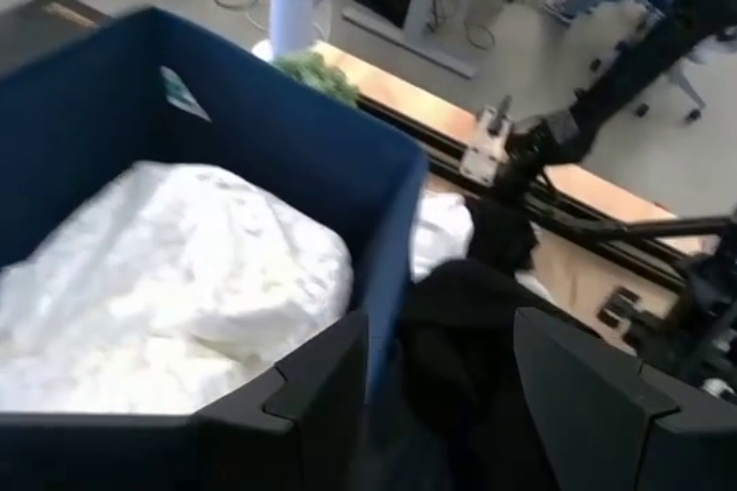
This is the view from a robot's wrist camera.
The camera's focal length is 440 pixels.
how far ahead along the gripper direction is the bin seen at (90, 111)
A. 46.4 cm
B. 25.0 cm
B. 25.0 cm
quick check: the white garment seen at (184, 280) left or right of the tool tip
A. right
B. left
B. left
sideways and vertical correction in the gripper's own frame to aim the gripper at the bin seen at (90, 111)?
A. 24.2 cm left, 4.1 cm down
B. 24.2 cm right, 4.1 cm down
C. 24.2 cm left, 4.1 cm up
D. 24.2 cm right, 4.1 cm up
C. 24.2 cm left, 4.1 cm up
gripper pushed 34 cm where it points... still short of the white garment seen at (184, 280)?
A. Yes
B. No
B. No
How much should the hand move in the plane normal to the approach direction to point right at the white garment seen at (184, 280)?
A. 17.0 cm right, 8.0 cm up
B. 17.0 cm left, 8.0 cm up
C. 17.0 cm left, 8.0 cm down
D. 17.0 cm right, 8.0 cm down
C. 17.0 cm left, 8.0 cm down
